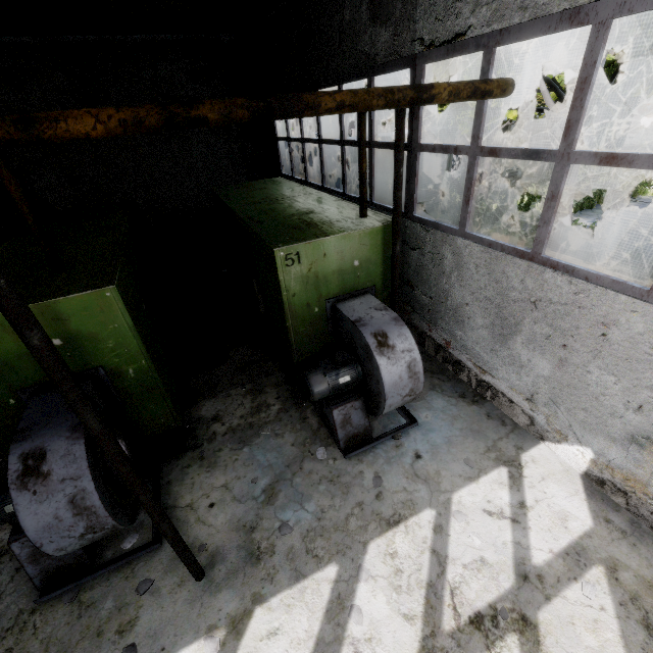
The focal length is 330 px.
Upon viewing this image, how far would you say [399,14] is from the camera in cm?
504

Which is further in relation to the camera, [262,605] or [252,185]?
[252,185]

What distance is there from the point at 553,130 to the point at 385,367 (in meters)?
22.0

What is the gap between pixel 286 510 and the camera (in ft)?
14.5

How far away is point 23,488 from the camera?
3107mm

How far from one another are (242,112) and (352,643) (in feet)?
15.3

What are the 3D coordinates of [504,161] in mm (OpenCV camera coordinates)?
(9875, -9140, 18109)

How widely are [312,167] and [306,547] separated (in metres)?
17.6

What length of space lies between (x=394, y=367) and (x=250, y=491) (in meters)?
2.72

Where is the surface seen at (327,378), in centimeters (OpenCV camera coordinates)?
(1, 74, 469)

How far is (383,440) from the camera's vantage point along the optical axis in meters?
5.20

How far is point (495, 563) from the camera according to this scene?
12.2 ft

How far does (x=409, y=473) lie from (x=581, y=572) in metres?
2.04

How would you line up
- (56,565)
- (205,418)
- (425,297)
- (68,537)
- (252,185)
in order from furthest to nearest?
(252,185), (425,297), (205,418), (56,565), (68,537)

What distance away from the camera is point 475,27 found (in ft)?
13.2

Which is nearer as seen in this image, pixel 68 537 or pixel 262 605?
pixel 68 537

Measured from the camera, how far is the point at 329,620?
3430 mm

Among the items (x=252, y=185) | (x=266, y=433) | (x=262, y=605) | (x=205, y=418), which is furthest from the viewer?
(x=252, y=185)

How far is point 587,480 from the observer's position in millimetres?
4438

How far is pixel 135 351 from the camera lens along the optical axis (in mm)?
4215

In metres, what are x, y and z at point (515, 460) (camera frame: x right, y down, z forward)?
(2.76, 1.96, 4.76)

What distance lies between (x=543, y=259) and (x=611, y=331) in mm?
1119

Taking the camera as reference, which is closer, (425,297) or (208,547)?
(208,547)
